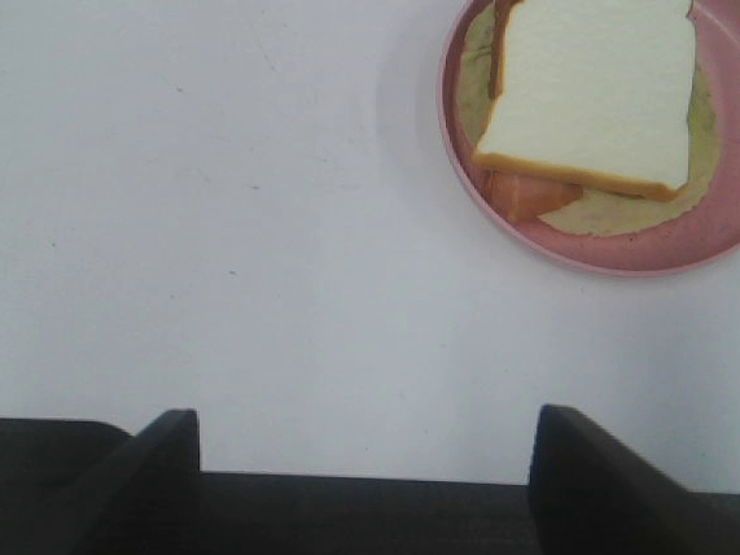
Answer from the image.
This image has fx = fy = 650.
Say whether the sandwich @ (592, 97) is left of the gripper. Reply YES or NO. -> NO
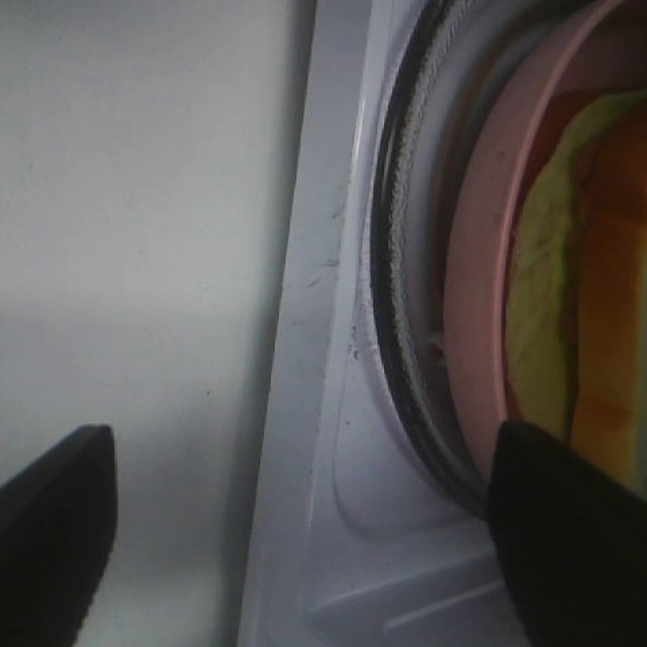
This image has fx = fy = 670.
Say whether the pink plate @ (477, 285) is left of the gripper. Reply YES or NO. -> NO
